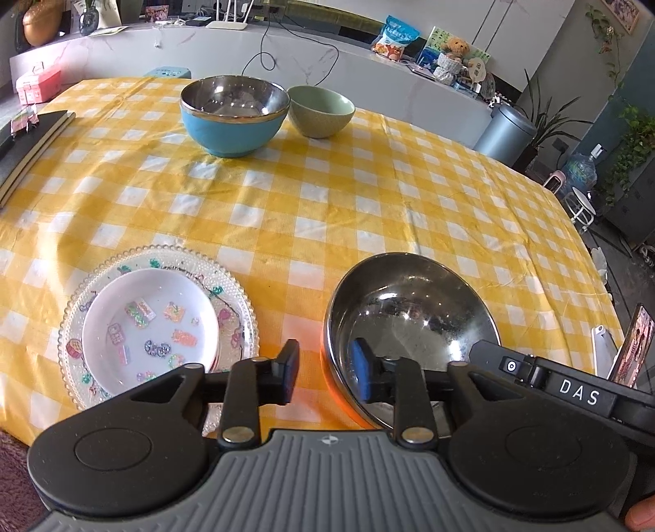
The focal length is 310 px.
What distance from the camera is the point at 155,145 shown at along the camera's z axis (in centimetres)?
31.4

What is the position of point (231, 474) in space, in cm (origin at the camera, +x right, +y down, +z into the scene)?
(-1.8, 3.7, 4.6)

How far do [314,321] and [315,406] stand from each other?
0.231 feet

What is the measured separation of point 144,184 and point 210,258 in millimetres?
141

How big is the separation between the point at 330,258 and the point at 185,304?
0.459ft

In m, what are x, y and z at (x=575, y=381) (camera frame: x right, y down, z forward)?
(0.116, 0.050, 0.102)

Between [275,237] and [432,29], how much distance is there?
1755 millimetres

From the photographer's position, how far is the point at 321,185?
347mm

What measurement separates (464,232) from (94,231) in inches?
17.08

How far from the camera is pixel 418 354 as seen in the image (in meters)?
0.200

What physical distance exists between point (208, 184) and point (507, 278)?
1.253ft

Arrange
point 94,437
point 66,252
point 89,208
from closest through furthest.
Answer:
point 94,437
point 66,252
point 89,208

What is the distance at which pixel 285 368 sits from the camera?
0.105m

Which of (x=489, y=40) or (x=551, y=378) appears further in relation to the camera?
(x=489, y=40)

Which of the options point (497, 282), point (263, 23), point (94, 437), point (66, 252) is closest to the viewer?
point (94, 437)

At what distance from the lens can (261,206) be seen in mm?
303

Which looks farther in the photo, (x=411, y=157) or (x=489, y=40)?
(x=489, y=40)

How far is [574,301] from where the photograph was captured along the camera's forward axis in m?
0.387

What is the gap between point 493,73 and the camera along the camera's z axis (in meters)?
1.398

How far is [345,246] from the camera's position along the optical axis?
0.994ft

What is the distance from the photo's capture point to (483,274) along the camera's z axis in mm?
343

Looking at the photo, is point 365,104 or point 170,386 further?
point 365,104

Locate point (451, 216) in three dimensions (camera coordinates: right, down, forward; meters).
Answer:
(0.169, -0.079, 0.392)
